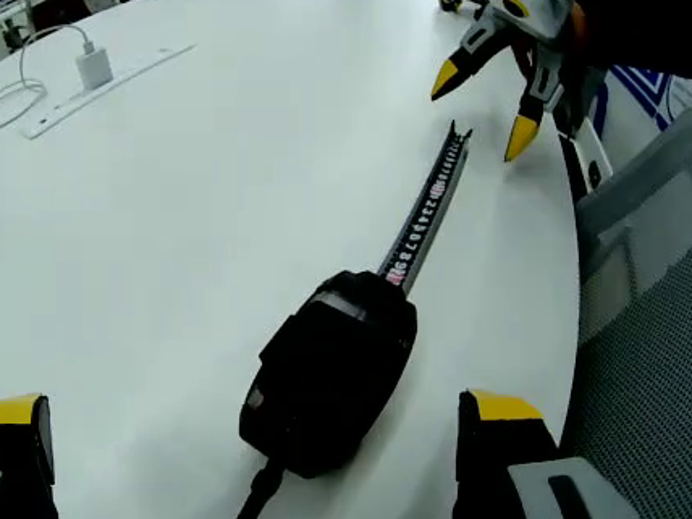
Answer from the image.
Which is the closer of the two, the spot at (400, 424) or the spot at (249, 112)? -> the spot at (400, 424)
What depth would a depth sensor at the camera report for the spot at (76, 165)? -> 24.2 centimeters
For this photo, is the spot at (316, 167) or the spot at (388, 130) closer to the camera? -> the spot at (316, 167)
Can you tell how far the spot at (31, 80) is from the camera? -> 34.9 centimeters
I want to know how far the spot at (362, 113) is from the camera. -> 35.1 centimeters
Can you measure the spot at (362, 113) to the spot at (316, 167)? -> 11.3 centimeters
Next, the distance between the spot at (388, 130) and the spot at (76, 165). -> 31.5 centimeters
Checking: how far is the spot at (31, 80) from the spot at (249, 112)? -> 46.3 centimeters
